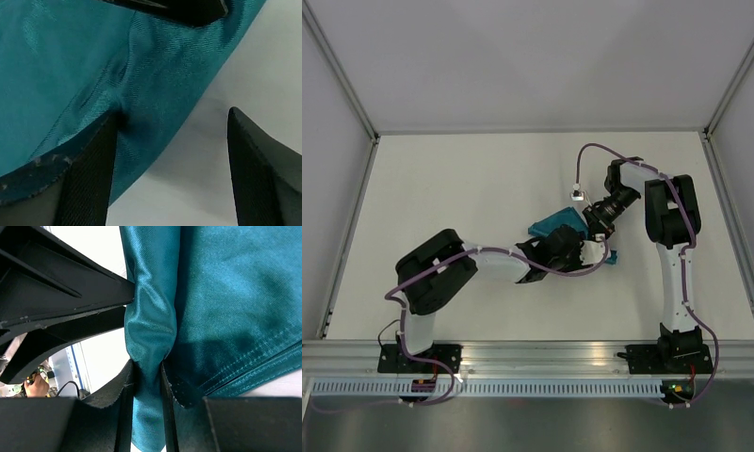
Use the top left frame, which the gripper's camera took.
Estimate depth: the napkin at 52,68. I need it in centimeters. 19
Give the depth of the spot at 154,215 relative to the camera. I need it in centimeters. 18
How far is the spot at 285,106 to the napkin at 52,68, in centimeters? 12
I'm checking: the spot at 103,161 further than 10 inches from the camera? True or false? False.
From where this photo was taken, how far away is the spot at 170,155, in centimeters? 17
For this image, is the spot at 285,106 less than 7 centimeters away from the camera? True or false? False.
